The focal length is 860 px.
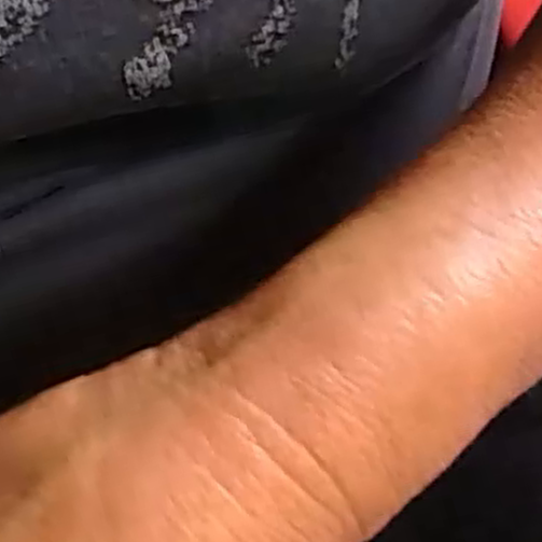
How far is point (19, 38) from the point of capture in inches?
6.41

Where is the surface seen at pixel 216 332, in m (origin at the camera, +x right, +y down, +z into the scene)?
(-0.009, 0.011, 0.141)

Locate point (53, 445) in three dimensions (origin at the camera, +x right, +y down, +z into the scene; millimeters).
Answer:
(-34, 28, 133)

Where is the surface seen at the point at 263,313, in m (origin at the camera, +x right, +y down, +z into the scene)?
(-0.001, 0.007, 0.140)

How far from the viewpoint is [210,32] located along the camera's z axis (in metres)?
0.17

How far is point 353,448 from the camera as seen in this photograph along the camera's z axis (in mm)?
136

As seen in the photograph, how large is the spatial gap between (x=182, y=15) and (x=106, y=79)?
0.02m

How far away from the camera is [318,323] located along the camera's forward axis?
0.446 feet

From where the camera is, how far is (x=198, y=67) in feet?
0.57

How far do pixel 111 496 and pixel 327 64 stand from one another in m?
0.11

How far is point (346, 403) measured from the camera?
134mm

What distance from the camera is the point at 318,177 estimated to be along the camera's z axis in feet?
0.75

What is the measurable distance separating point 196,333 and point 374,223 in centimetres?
3.6

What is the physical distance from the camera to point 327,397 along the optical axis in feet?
0.44

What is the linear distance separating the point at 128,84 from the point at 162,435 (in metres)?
0.07

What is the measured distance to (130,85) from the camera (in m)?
0.17
